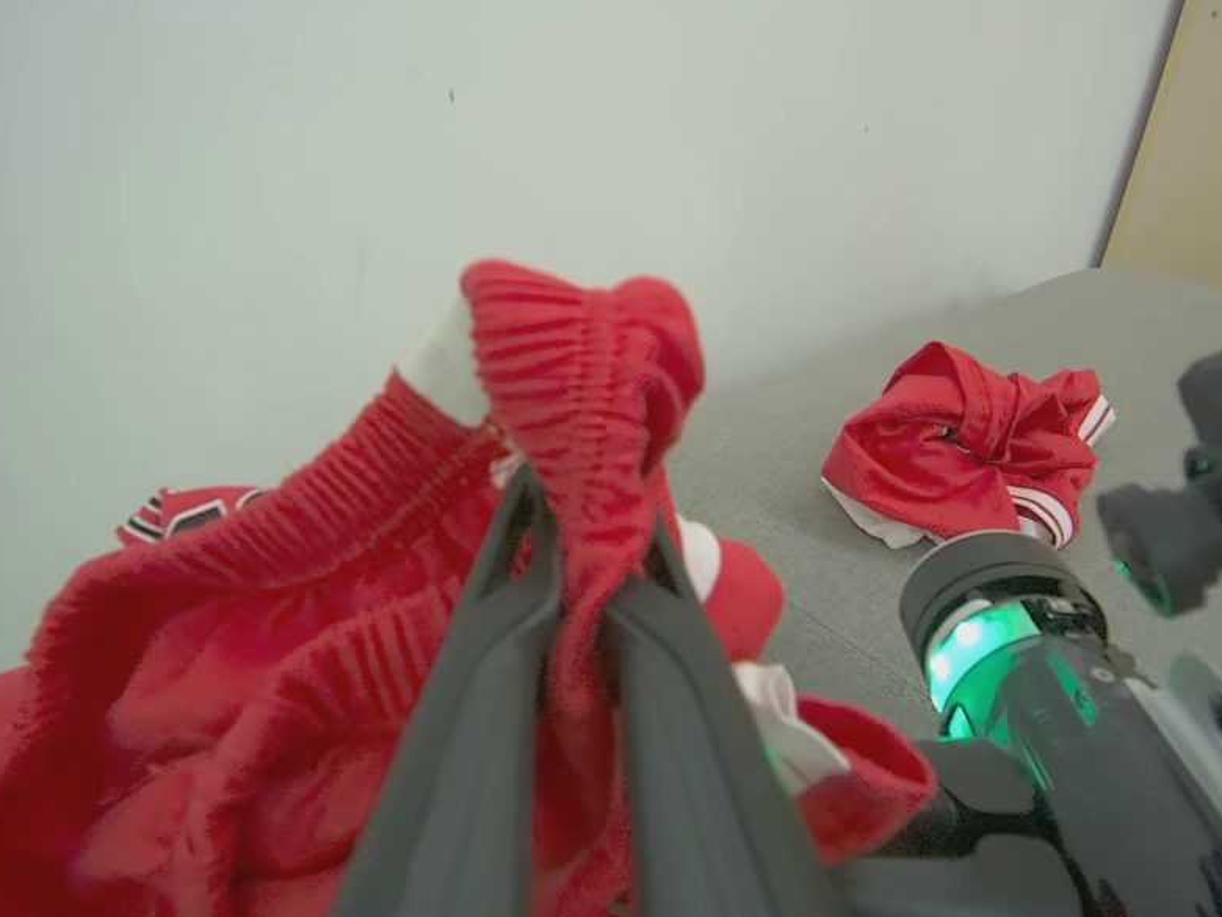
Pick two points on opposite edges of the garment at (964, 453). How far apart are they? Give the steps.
True span ≈ 16.2 cm
Edges: (841, 430), (1090, 477)
Span in pixels = √((1090 - 841)² + (477 - 430)²) = 253 px
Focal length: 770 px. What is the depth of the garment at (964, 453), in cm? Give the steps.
Distance from the camera = focal length × true span / span in pixels = 770 × 16.2 / 253 = 49.3 cm
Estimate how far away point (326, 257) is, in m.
0.587
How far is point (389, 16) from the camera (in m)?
0.543
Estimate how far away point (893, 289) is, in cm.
102.1
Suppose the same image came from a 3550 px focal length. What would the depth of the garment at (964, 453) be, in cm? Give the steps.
Distance from the camera = focal length × true span / span in pixels = 3550 × 16.2 / 253 = 227.3 cm
